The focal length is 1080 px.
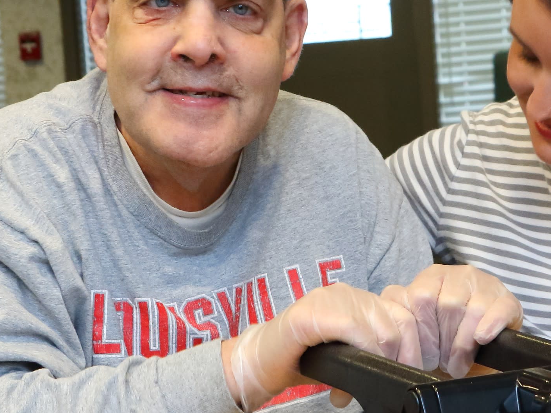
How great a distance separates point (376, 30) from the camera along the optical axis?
5.88 m

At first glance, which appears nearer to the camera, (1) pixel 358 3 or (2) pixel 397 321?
(2) pixel 397 321

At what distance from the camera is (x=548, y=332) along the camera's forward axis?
1377 mm

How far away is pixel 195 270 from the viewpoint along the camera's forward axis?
1.20m

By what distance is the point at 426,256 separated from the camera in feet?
4.37

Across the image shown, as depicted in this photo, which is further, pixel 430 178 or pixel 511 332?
pixel 430 178

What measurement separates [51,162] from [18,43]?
5559 millimetres

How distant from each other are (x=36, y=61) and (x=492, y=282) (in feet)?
18.7

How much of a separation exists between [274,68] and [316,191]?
6.9 inches

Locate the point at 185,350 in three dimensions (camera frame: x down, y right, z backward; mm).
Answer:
(132, -82, -1006)

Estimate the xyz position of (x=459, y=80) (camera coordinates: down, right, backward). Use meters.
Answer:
(-0.69, 1.00, -5.83)

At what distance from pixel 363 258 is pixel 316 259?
71 mm

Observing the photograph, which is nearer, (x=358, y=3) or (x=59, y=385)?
(x=59, y=385)

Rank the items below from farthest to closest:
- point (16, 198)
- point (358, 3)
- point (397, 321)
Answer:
point (358, 3), point (16, 198), point (397, 321)

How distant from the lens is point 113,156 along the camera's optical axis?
3.90 ft

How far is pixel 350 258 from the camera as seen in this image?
127 cm

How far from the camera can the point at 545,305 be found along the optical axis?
137cm

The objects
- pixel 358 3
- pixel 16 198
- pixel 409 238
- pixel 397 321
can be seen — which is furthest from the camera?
pixel 358 3

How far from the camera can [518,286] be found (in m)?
1.40

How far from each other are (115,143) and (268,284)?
23 centimetres

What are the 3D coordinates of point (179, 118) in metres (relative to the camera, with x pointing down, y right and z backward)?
(-0.09, -0.10, -1.14)

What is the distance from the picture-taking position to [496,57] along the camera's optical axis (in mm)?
4362

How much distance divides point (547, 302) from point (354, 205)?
295 mm
